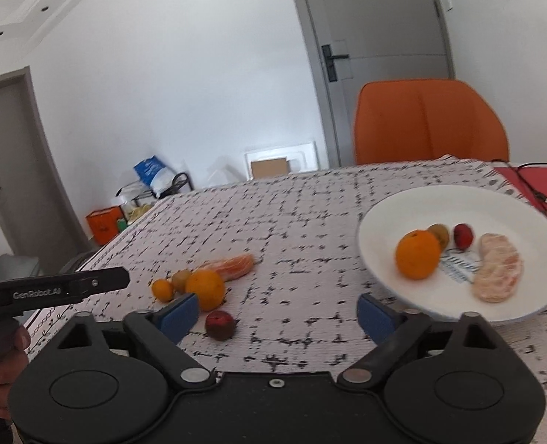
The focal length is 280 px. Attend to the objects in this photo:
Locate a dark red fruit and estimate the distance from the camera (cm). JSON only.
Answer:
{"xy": [220, 325], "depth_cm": 20.4}

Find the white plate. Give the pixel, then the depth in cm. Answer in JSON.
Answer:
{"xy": [417, 207], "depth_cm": 26.9}

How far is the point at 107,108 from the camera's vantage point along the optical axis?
179.7 cm

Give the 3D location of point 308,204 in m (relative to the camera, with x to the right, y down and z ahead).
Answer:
(0.049, -0.024, 0.388)

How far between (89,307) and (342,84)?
5.295ft

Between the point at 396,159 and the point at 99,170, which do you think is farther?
the point at 99,170

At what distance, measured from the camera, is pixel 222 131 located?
1754 mm

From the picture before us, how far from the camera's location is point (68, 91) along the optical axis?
5.762ft

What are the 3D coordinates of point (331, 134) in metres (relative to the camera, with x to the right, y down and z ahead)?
(0.354, -0.538, 1.606)

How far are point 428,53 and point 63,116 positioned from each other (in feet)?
9.65

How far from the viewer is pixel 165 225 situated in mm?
455

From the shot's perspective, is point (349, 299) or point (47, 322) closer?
point (349, 299)

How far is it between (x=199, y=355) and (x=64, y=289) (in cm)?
11.6

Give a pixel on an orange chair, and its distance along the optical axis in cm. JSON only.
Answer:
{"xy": [428, 122], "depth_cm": 65.3}

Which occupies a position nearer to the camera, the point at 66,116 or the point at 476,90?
the point at 476,90

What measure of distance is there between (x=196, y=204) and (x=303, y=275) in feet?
1.04

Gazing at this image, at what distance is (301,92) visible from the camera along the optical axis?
1.53m

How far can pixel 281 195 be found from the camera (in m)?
0.44

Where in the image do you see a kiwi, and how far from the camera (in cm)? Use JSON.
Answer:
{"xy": [438, 234], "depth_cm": 22.0}

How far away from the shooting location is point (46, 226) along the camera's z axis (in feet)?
6.33

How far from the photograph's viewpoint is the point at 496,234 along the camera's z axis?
0.20 metres
